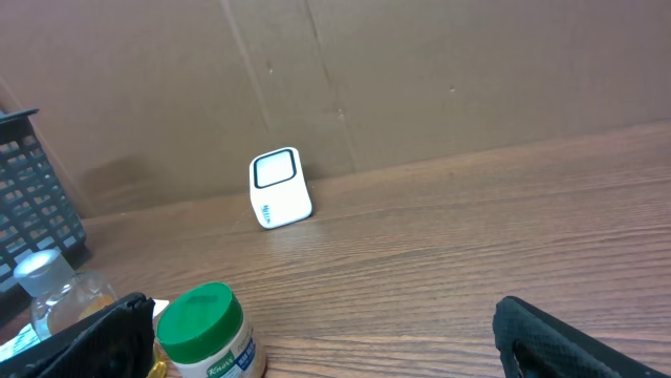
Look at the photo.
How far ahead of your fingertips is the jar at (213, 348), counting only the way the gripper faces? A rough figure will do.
11 centimetres.
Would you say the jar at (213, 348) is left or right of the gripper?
Left.
